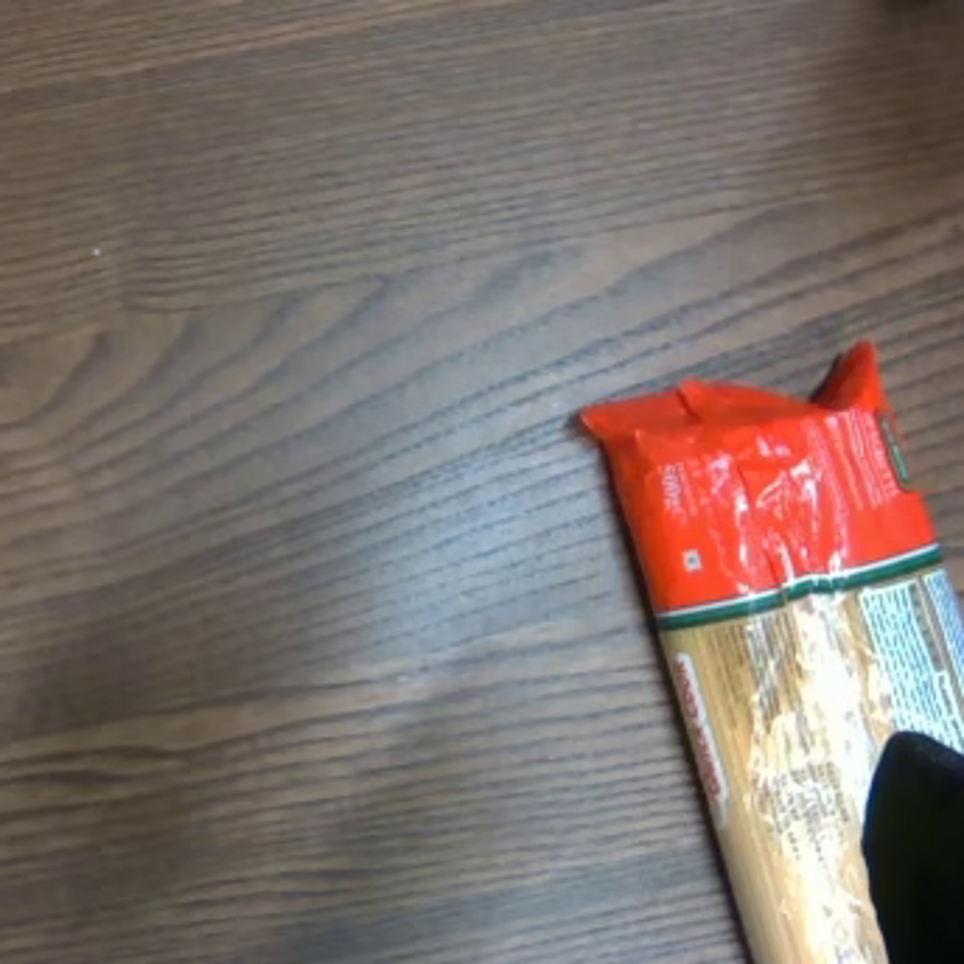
Q: What's the straight-line gap from fingertip to the long pasta packet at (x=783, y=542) in cm? Answer in JSON.
A: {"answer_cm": 19.5}
